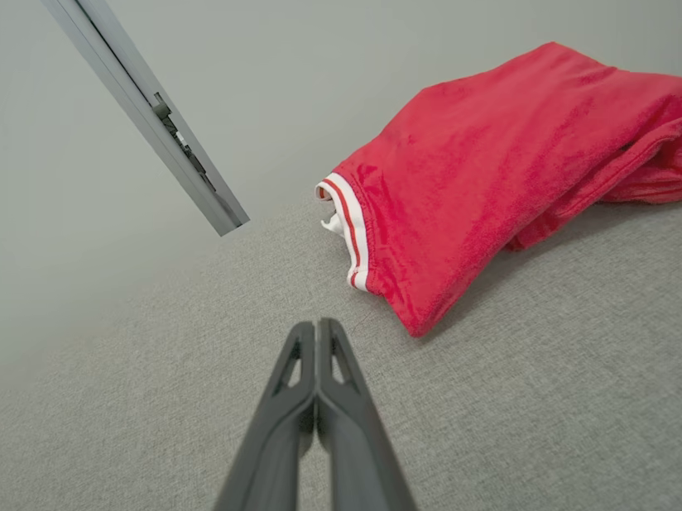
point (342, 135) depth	578 millimeters
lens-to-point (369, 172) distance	252 millimeters
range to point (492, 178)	207 millimeters
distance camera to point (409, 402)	192 millimeters
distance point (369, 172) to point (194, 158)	360 millimeters
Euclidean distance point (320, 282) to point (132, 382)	152 millimeters
